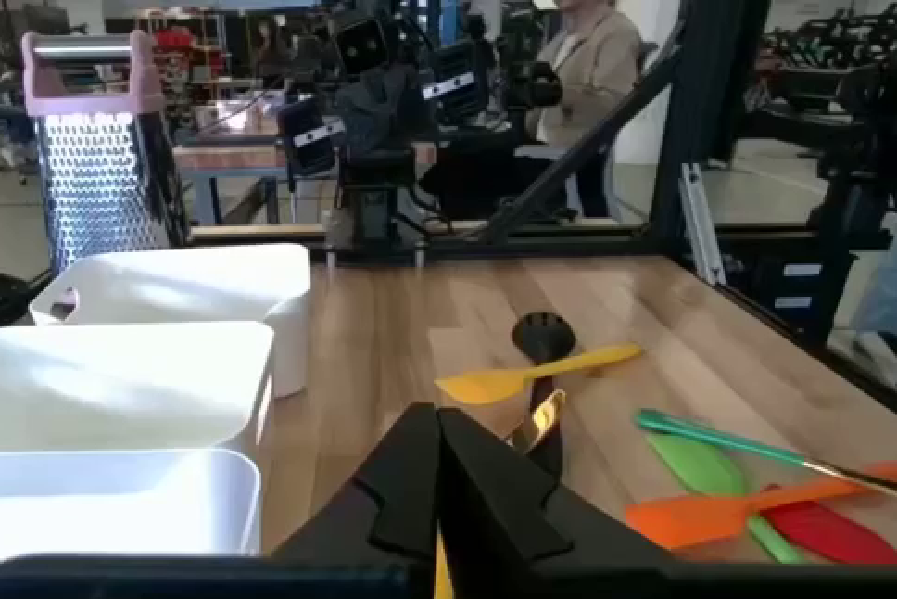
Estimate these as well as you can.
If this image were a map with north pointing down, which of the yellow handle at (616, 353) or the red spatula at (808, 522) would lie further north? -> the red spatula
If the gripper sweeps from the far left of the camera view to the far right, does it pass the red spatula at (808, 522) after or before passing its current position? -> after
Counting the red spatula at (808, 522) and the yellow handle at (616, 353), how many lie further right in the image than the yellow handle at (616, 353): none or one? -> one
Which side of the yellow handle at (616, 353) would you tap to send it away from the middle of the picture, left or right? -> left
